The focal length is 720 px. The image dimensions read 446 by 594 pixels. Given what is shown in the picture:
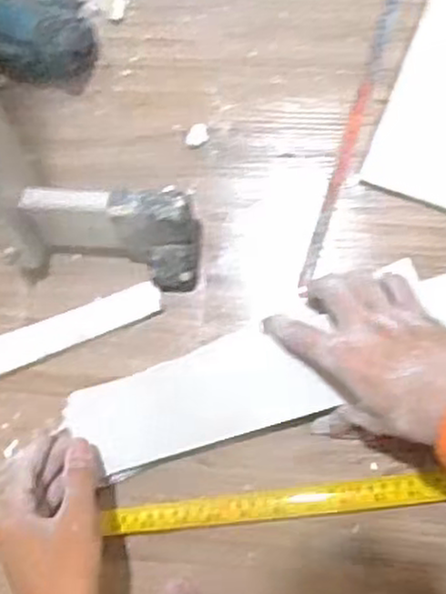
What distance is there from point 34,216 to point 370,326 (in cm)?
26.1

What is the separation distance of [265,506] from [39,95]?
388mm

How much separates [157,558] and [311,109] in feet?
1.251

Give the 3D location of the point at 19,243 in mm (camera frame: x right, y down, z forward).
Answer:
(-152, -40, 544)

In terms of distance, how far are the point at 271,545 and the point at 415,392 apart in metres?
0.197

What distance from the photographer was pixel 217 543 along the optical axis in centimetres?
56.5

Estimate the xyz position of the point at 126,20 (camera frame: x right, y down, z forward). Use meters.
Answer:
(-0.083, -0.238, 0.627)

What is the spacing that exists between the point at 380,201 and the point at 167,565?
33.3 centimetres

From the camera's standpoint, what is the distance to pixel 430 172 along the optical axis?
0.574 metres

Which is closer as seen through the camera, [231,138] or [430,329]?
[430,329]

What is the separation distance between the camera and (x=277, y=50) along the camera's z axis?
2.002 ft

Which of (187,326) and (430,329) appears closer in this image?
(430,329)

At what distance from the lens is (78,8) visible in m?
0.623

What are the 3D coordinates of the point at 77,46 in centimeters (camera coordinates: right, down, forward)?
(-11.7, -20.2, 58.8)

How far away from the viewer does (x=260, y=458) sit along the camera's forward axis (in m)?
0.566

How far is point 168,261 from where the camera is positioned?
1.836ft

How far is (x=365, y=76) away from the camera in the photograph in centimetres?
59.4

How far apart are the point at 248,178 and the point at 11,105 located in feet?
0.701

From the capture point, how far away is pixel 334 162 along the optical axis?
1.919 ft

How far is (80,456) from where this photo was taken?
1.683ft
